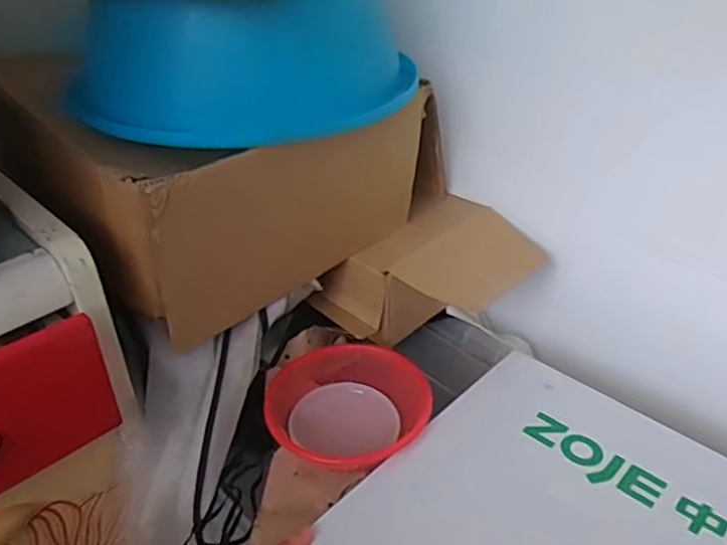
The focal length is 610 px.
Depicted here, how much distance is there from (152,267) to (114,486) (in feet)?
0.767

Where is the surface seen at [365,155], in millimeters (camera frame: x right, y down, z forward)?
(2, -129, 678)

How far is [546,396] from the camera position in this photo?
25.93 inches

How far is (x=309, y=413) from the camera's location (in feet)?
2.153

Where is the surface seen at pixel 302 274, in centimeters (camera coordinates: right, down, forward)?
(-7.0, 0.2, 69.3)

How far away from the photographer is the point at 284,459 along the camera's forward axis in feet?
2.051

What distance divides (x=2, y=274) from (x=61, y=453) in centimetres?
16.0

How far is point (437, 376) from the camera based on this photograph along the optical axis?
79.0 cm

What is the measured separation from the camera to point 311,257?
691 millimetres

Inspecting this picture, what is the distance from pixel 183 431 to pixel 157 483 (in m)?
0.063

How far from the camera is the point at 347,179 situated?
675 mm

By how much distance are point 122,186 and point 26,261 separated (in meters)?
0.095

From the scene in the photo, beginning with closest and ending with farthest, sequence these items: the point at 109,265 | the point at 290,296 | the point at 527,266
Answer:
the point at 109,265, the point at 290,296, the point at 527,266

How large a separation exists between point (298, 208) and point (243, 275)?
9.1 cm

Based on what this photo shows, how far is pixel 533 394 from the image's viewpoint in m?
0.656

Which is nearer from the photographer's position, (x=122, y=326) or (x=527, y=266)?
(x=122, y=326)

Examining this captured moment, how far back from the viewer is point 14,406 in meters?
0.454

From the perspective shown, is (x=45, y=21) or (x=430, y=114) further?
(x=430, y=114)

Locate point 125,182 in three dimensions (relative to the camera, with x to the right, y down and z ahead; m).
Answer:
(-0.193, -0.073, 0.486)

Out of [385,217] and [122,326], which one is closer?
[122,326]

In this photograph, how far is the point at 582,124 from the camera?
0.832 metres

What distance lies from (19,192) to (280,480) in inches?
15.05

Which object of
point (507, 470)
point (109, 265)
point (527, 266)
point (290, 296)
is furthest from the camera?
point (527, 266)
